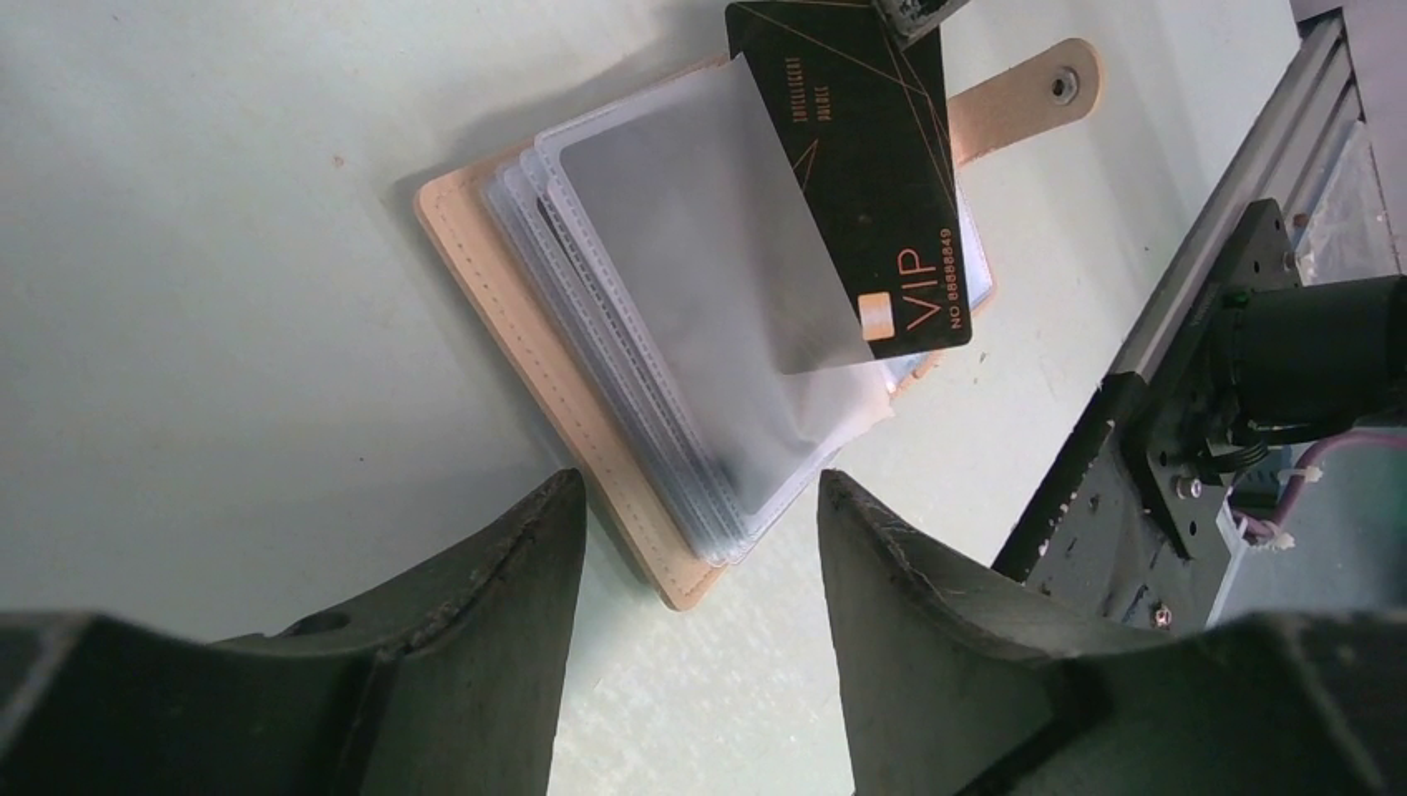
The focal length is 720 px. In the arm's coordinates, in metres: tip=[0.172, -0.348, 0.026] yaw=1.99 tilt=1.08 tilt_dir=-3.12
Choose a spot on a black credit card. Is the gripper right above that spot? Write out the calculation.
Black credit card: at (851, 90)
Where the gripper would land: (690, 484)
Gap right in the picture ≈ 0.038 m
Gap up in the picture ≈ 0.092 m
Picture right, in the arm's axes = (cos(yaw), sin(yaw)) = (cos(1.99), sin(1.99)) = (-0.407, 0.913)
Picture up, in the arm's axes = (-sin(yaw), cos(yaw)) = (-0.913, -0.407)
Move = gap right × picture right + gap up × picture up = 0.038 × (-0.407, 0.913) + 0.092 × (-0.913, -0.407) = (-0.099, -0.003) m
Target = tip + move = (0.172, -0.348) + (-0.099, -0.003) = (0.073, -0.351) m
Length of the move = √((-0.099)² + (-0.003)²) = 0.099 m
Lined up (within 0.02 m)? 0.099 ≥ 0.02, so no
